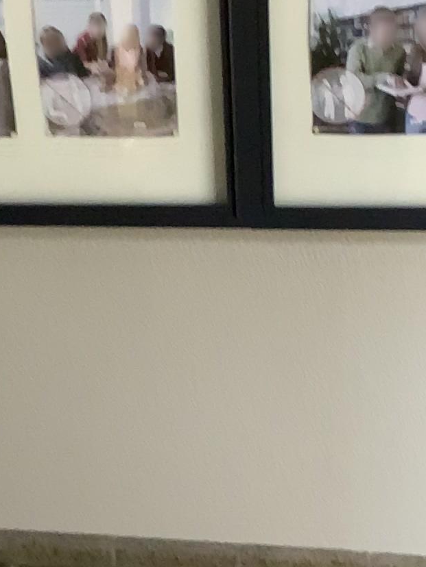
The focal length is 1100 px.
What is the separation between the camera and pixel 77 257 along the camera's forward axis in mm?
2476

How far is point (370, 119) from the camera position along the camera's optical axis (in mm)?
2253

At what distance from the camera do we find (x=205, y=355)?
8.24 ft

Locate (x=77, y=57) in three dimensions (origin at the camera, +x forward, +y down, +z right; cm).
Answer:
(231, -48, -29)

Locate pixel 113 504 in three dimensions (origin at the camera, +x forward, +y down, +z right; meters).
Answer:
(2.69, 0.53, -0.24)

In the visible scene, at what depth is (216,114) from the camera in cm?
230

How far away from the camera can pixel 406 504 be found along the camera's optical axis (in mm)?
2556

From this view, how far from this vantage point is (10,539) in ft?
9.01

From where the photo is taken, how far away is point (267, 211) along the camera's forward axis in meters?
2.36

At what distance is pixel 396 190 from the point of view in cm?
230

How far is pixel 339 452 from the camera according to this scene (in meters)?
2.54
